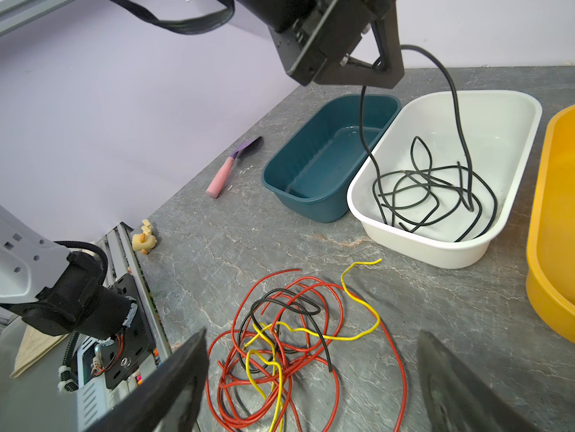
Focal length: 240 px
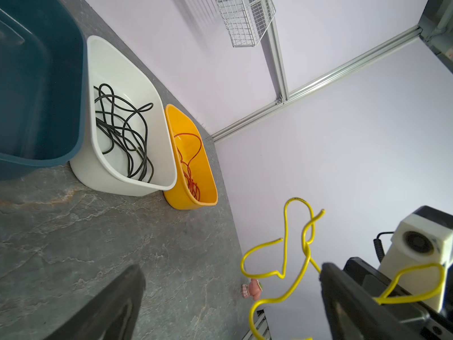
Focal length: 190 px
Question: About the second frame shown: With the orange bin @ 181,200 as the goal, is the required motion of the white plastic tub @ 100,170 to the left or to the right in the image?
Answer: right

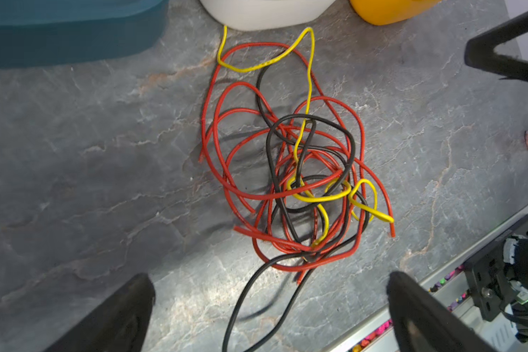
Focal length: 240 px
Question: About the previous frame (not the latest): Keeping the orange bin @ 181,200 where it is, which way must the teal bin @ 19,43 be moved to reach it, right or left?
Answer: right

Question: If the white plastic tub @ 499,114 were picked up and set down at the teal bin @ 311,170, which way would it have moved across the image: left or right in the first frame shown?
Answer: left

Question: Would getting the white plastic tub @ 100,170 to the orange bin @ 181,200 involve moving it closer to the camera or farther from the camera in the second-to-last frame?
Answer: farther

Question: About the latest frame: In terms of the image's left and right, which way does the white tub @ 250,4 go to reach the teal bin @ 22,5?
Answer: left

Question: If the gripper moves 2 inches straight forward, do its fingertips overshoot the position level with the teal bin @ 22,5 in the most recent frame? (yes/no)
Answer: No.

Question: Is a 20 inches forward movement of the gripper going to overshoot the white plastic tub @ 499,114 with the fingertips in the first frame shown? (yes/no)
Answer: Yes.

